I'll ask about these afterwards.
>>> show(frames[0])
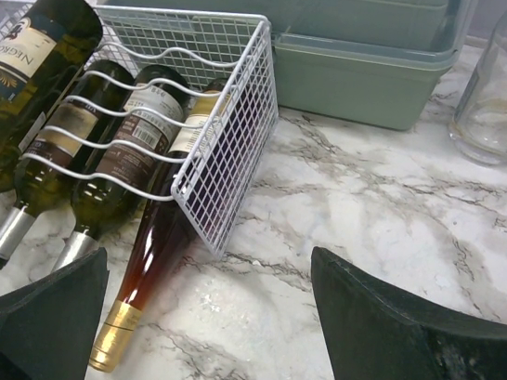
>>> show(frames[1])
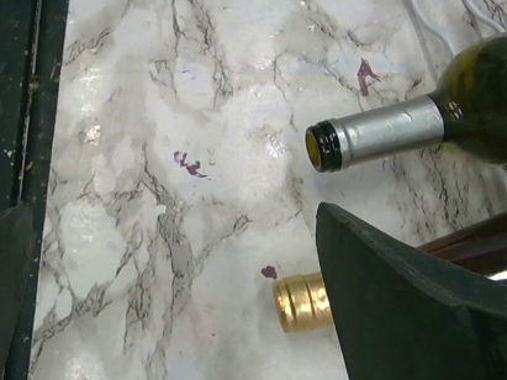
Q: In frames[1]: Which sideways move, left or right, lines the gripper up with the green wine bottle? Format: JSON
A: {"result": "right"}
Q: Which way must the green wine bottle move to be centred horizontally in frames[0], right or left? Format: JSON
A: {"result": "right"}
